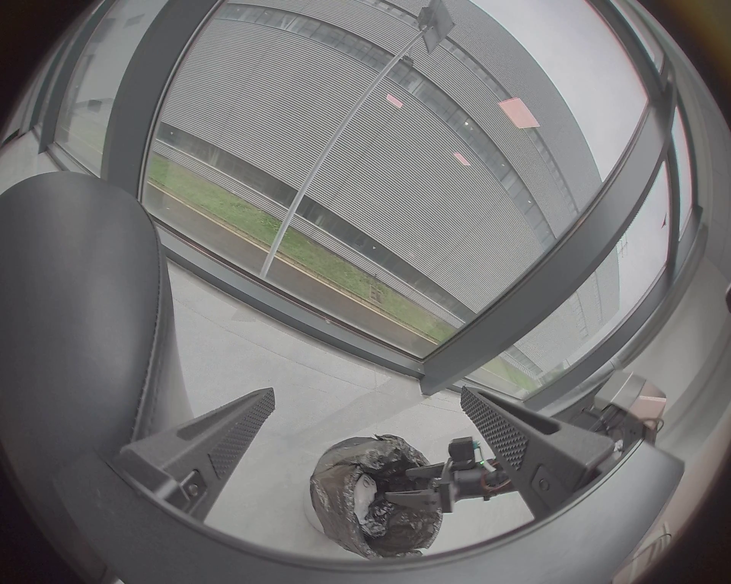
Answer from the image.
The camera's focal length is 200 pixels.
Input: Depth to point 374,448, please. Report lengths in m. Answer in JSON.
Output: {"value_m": 0.293}
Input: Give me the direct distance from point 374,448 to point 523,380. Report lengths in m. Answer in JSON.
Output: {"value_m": 1.507}
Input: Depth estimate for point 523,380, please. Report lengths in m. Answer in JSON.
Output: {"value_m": 1.161}
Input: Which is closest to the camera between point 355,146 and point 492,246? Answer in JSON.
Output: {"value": "point 355,146"}
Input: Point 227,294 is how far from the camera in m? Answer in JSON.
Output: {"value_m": 0.585}
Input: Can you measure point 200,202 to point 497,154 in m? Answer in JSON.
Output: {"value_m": 0.913}
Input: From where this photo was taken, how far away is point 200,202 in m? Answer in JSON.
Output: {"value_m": 0.486}
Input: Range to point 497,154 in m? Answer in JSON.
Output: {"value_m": 0.423}
